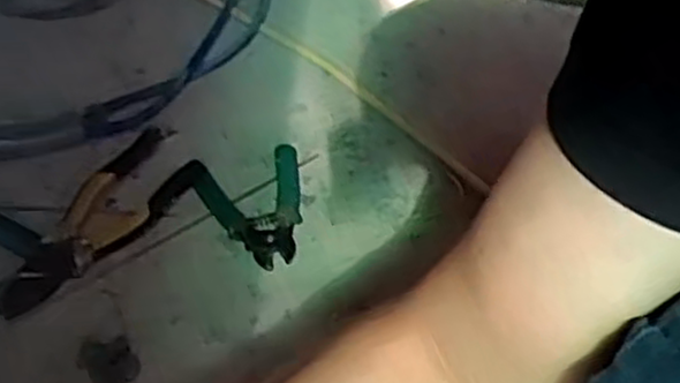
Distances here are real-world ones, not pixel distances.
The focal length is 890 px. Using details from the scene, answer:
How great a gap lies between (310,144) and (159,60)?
25.3cm

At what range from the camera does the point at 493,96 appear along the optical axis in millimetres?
859

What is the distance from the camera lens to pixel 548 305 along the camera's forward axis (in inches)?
10.61

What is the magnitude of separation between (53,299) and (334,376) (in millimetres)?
409

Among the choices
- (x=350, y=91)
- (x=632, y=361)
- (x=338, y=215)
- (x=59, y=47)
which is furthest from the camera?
(x=59, y=47)

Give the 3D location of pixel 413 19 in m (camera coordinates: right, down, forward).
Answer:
(0.076, -0.179, 0.928)

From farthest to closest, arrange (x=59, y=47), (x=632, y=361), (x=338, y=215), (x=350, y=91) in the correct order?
(x=59, y=47) → (x=350, y=91) → (x=338, y=215) → (x=632, y=361)

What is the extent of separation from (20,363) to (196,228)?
6.77 inches

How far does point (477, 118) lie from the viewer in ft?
2.73

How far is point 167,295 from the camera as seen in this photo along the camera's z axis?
2.210ft

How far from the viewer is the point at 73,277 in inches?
26.62

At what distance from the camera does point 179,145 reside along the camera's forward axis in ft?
2.54

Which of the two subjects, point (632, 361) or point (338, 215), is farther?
point (338, 215)

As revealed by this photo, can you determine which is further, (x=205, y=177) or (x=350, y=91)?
(x=350, y=91)

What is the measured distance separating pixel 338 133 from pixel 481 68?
17.8cm

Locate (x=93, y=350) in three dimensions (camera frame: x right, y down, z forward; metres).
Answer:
(-0.179, 0.115, 0.641)

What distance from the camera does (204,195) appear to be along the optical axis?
0.74 m

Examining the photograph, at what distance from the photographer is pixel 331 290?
27.00 inches

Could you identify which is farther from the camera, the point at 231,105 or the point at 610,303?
the point at 231,105

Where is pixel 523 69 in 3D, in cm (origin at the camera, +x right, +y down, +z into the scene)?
(18.2, -12.1, 88.3)

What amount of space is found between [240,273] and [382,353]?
0.39 m

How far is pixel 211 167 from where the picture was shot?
76.2cm

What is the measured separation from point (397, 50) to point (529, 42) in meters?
0.14
